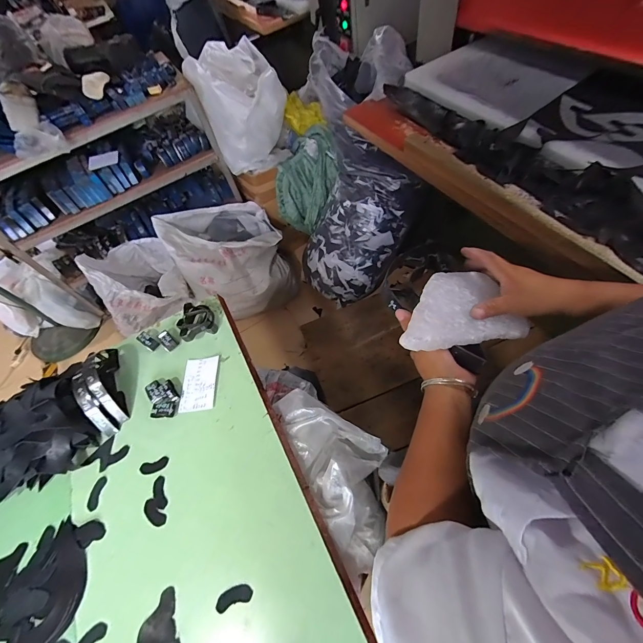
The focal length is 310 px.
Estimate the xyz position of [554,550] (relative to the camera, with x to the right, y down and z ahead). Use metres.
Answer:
(0.105, 0.104, 0.141)

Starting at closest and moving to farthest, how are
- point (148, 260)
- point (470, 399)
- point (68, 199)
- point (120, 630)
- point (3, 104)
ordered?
point (470, 399), point (120, 630), point (3, 104), point (68, 199), point (148, 260)

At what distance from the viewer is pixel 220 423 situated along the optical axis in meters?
0.81

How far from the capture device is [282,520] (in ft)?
2.19

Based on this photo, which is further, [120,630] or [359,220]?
[359,220]

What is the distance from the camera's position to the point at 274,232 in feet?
5.67

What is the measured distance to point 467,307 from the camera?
16.87 inches

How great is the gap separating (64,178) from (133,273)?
0.51 m

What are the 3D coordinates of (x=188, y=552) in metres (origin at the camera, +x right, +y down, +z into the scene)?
(-0.288, 0.499, 0.672)

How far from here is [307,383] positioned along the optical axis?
1015 millimetres

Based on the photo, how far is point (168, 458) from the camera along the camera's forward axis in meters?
0.79

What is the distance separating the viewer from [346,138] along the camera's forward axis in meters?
1.25

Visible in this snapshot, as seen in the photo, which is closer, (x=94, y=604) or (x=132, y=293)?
(x=94, y=604)

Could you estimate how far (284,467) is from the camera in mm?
718

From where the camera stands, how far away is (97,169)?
1355mm

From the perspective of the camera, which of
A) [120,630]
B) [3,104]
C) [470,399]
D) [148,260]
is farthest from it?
[148,260]

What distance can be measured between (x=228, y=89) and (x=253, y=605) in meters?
1.62

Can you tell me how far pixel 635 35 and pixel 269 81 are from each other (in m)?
1.15

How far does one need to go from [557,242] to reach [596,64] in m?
0.50

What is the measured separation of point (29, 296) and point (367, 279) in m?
1.96

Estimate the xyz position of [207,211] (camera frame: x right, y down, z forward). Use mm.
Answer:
(-619, -599, 1688)

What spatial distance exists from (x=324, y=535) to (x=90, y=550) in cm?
53.0
